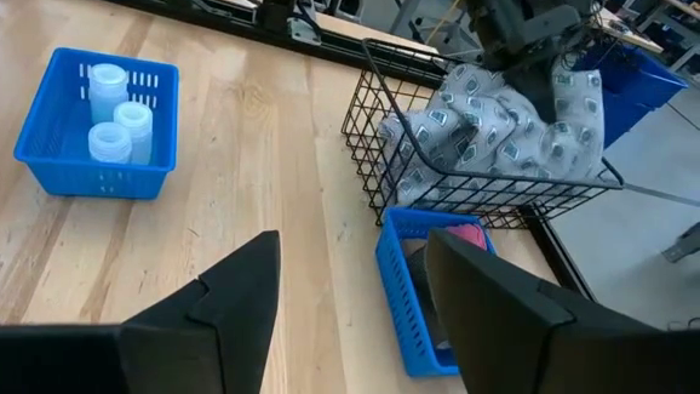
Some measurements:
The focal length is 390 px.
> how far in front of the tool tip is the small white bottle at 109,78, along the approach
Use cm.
27.7
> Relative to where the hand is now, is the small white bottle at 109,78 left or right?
left
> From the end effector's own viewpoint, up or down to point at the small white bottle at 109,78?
up
